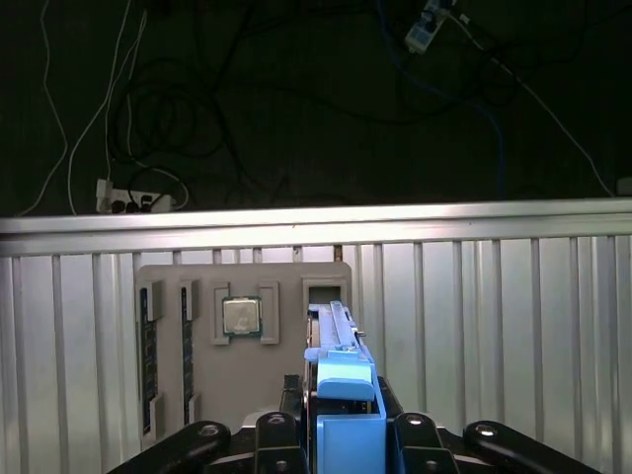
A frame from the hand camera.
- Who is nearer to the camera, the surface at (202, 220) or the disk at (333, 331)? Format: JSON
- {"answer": "disk at (333, 331)"}
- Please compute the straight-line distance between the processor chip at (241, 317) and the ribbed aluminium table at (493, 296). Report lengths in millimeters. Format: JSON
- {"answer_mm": 251}
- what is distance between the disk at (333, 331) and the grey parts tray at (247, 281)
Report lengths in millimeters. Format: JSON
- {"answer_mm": 212}
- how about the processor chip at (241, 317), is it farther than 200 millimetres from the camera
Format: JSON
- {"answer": true}
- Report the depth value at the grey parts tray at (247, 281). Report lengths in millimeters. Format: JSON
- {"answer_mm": 375}
